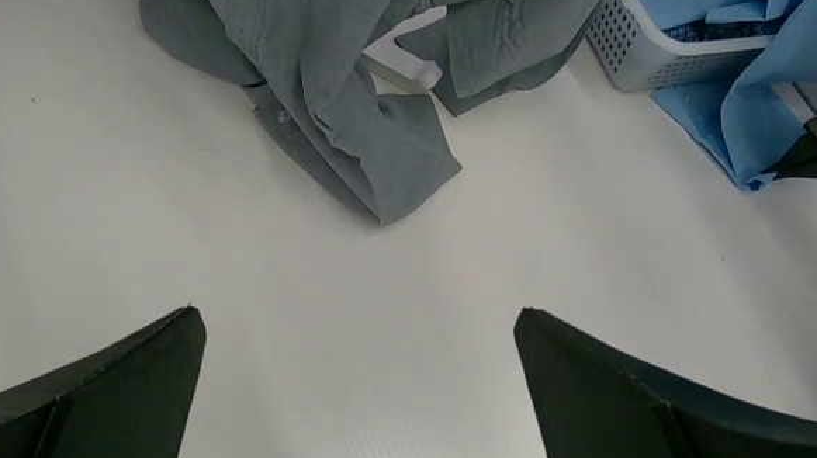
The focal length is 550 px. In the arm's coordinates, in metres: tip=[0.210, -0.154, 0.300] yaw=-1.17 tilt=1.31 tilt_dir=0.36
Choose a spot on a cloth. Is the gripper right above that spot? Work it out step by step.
Cloth: pixel (290, 17)
Going straight down, the gripper lands at: (302, 444)
Gap right in the image: about -0.036 m
Gap up in the image: about 0.290 m
Image right, in the arm's axes = (cos(yaw), sin(yaw)) = (cos(-1.17), sin(-1.17)) = (0.390, -0.921)
Image up, in the arm's axes = (-sin(yaw), cos(yaw)) = (0.921, 0.390)
Move = gap right * image right + gap up * image up = -0.036 * (0.390, -0.921) + 0.290 * (0.921, 0.390) = (0.253, 0.146) m
Target = tip + move = (0.210, -0.154) + (0.253, 0.146) = (0.463, -0.008) m
Length of the move = sqrt(0.253^2 + 0.146^2) = 0.292 m
Lined up (within 0.02 m)? 0.292 >= 0.02, so no
